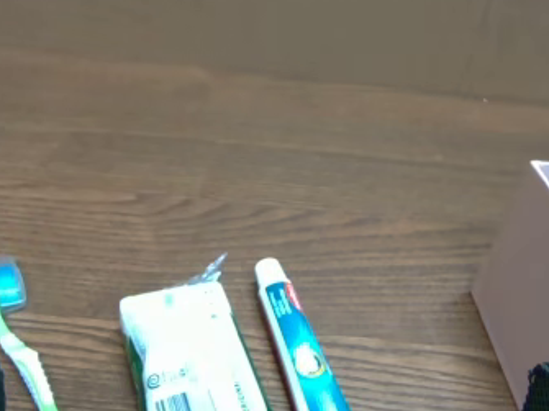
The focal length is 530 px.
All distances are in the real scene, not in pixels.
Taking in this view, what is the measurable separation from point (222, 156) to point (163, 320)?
20.9 centimetres

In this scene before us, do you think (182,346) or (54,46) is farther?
(54,46)

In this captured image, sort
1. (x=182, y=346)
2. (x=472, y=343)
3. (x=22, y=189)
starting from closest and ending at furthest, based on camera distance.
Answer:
(x=182, y=346) → (x=472, y=343) → (x=22, y=189)

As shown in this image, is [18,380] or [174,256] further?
[174,256]

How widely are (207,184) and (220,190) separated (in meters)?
0.013

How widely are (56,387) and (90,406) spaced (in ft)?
0.070

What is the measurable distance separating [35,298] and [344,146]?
29.4 cm

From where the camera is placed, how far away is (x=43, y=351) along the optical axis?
0.279 meters

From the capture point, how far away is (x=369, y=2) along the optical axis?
1.804 ft

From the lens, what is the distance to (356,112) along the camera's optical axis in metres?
0.549

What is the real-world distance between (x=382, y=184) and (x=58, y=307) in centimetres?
26.8

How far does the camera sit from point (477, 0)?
0.548 meters

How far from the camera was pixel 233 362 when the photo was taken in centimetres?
25.3

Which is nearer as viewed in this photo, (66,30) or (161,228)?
(161,228)

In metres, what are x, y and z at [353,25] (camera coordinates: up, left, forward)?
(0.193, -0.084, 0.564)

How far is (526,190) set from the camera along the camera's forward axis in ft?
0.985

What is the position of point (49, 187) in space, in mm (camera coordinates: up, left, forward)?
(14, 166, 392)

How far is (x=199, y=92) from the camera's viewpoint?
1.793ft

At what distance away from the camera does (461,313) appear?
33.7 centimetres

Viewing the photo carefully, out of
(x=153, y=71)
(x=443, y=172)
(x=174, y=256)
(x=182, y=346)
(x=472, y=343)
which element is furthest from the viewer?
(x=153, y=71)

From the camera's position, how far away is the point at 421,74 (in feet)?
1.961

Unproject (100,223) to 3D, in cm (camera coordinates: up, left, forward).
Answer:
(-1.2, 12.0, 36.6)

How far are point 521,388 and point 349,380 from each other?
91 mm
